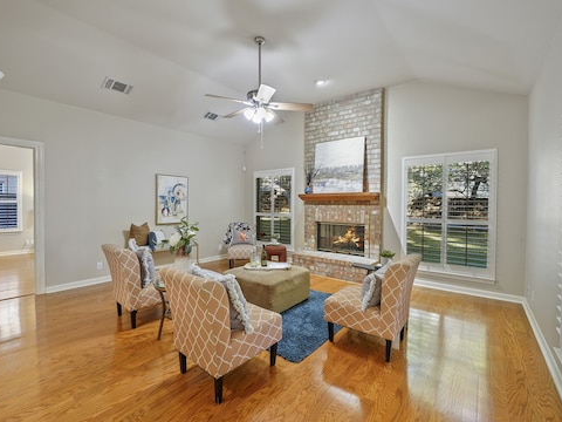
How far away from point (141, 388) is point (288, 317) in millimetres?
1754

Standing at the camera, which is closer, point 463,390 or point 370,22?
point 463,390

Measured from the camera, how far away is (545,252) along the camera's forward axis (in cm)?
270

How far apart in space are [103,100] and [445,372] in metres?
5.83

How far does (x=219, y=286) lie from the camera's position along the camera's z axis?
1.85m

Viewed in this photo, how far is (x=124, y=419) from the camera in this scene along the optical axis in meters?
1.84

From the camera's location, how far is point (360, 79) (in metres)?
4.60

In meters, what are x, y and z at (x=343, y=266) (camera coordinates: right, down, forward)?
(1.16, 1.02, 5.07)

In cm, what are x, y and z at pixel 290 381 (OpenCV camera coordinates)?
(8, 137, 222)

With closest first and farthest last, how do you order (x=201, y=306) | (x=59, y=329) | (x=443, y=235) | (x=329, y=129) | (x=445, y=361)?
(x=201, y=306), (x=445, y=361), (x=59, y=329), (x=443, y=235), (x=329, y=129)

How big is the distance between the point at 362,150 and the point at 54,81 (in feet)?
16.3

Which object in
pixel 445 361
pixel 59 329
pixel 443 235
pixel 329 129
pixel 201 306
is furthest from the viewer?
pixel 329 129

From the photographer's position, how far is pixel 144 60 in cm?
404

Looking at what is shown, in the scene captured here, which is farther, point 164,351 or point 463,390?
point 164,351

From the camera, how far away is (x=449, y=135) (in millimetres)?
4384

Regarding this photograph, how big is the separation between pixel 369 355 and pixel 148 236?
4.45 meters

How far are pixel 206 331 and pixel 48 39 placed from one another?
13.2 feet

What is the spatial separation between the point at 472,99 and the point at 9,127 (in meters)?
6.83

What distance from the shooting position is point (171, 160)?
589 cm

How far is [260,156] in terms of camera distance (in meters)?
7.02

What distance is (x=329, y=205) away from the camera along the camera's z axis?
5.65 m

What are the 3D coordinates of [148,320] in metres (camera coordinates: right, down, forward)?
(-1.60, 1.32, 3.34)

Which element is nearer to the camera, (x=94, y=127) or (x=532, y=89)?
(x=532, y=89)
